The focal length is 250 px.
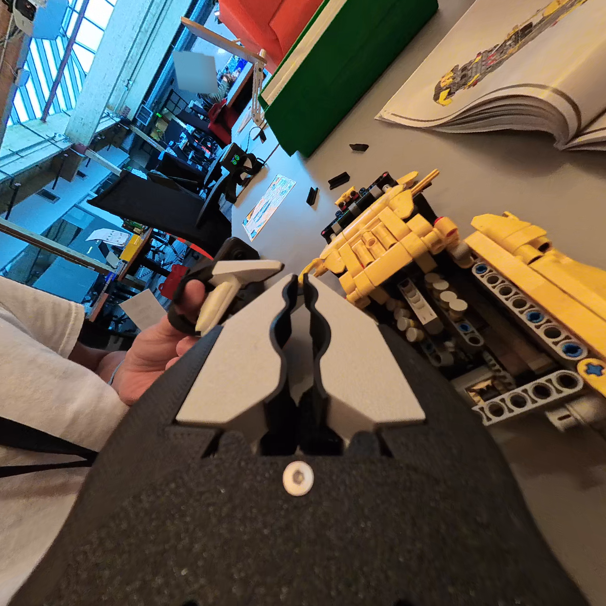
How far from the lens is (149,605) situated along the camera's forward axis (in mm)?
36

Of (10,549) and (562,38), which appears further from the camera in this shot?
(10,549)

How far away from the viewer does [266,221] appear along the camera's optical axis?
476mm

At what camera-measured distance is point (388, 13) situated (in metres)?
0.349

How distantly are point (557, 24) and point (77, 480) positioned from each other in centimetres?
50.6

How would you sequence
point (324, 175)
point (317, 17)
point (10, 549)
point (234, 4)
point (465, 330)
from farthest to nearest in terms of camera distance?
point (234, 4)
point (317, 17)
point (324, 175)
point (10, 549)
point (465, 330)

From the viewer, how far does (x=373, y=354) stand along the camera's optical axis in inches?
3.26

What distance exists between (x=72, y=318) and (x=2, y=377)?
13.3 centimetres

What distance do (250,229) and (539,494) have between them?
515mm

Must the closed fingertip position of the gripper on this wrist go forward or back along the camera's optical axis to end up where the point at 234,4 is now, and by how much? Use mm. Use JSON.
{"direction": "forward", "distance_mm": 545}

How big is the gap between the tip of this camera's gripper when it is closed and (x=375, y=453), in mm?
109

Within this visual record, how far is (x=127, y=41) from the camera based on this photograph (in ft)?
15.046

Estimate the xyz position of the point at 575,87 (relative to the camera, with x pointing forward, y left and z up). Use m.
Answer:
(0.140, -0.150, 0.119)

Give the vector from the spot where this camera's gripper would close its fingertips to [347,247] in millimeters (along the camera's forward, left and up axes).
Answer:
(15, -30, 22)

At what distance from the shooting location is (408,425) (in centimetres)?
6.3

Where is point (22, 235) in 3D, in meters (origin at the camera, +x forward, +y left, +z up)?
(4.046, 4.463, 1.072)

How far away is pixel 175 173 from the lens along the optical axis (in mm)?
3277

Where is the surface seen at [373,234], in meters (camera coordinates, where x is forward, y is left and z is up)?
(0.158, -0.044, 0.043)

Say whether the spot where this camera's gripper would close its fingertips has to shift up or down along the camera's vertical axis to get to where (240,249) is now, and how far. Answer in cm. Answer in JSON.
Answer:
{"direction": "up", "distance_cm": 4.8}

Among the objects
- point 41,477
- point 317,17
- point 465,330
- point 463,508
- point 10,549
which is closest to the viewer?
point 463,508

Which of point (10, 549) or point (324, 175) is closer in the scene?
point (10, 549)

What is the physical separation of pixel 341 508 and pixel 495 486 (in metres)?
0.033

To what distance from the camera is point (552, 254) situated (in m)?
0.114

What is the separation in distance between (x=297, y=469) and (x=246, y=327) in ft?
0.175

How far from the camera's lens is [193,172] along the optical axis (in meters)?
3.318

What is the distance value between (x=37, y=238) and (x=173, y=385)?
235.10 inches
